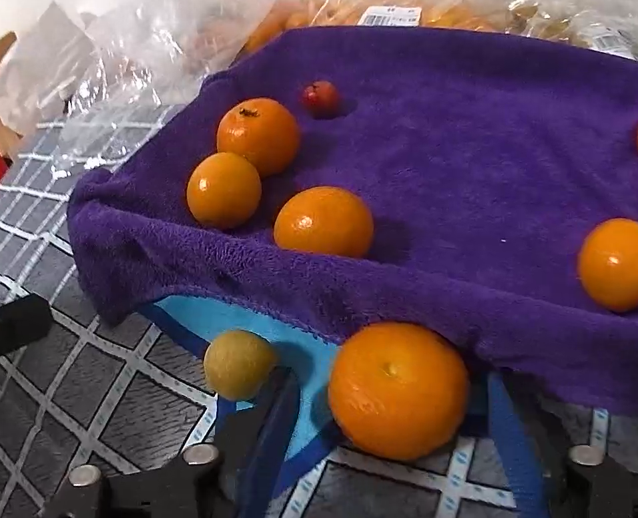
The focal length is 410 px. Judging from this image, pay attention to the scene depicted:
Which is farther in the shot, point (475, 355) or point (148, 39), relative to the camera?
point (148, 39)

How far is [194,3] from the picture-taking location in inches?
12.80

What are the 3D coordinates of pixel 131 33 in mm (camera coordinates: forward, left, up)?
(328, 193, 216)

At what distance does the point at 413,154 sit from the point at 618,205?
0.102 m

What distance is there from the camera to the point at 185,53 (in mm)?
306

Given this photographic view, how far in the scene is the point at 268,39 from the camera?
33.4cm

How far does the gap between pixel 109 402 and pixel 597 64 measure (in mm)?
312

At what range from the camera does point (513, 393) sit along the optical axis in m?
0.091

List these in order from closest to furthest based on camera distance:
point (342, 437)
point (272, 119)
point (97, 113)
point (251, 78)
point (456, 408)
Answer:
point (456, 408)
point (342, 437)
point (272, 119)
point (251, 78)
point (97, 113)

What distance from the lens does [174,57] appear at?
308mm

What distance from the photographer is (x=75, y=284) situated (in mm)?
195

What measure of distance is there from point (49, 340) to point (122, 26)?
314mm

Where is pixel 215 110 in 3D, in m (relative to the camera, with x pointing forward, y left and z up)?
(0.225, 0.063, 0.086)

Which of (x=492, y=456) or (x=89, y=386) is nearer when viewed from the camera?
(x=492, y=456)

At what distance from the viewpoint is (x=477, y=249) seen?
0.493 feet

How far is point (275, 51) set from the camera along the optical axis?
26.2cm

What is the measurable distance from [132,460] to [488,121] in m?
0.234

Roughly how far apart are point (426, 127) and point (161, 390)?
0.597ft

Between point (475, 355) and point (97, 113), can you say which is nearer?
point (475, 355)

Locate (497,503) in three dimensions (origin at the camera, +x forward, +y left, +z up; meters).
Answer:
(0.095, -0.049, -0.071)

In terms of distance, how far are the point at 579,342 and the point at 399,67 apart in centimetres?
21.9

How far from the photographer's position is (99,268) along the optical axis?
0.165 metres

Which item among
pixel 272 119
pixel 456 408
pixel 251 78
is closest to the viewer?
pixel 456 408
